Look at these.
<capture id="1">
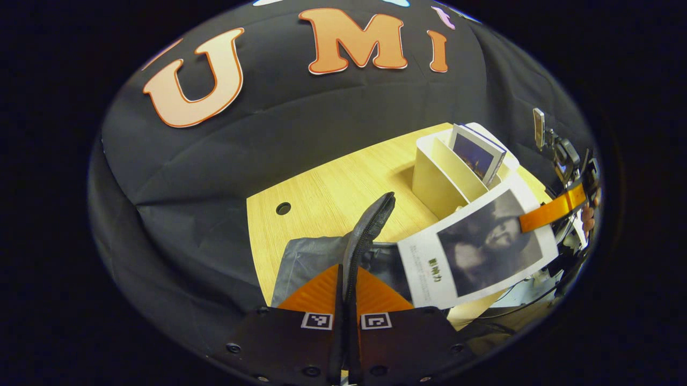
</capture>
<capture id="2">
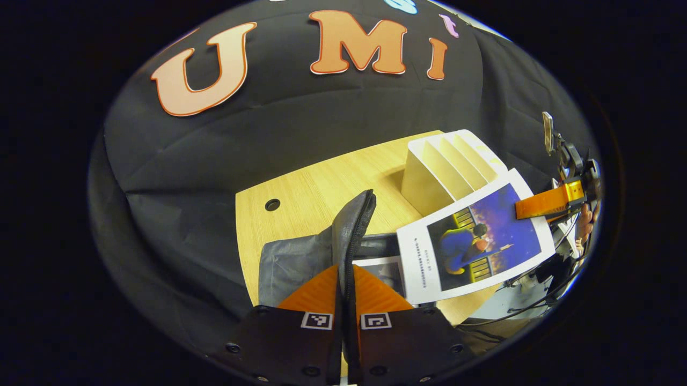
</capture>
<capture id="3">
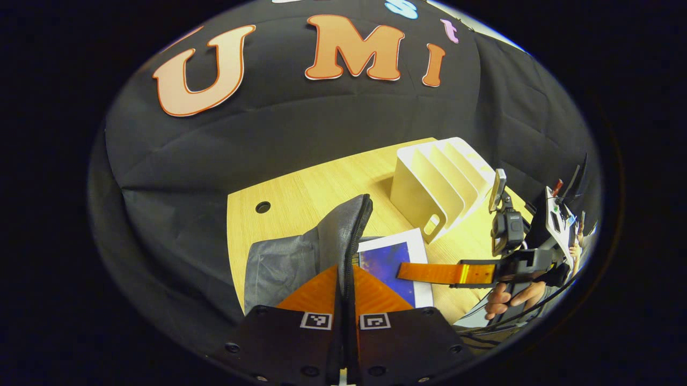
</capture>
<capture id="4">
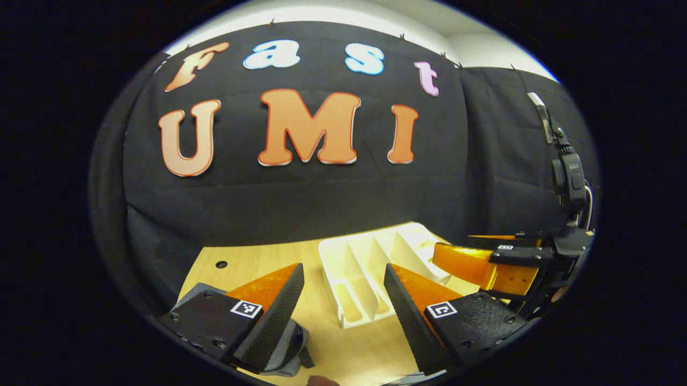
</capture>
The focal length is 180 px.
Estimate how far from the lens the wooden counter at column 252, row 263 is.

about 0.585m

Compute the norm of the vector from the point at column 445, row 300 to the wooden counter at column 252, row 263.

about 0.710m

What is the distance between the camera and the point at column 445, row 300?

about 0.071m

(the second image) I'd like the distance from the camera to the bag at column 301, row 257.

about 0.395m

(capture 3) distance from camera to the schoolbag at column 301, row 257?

about 0.399m

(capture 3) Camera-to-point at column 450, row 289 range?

about 0.328m

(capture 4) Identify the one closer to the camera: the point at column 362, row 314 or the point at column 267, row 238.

the point at column 362, row 314

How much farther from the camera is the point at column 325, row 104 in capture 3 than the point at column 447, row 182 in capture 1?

0.148m

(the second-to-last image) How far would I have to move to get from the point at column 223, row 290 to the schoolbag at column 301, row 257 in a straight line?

about 0.642m

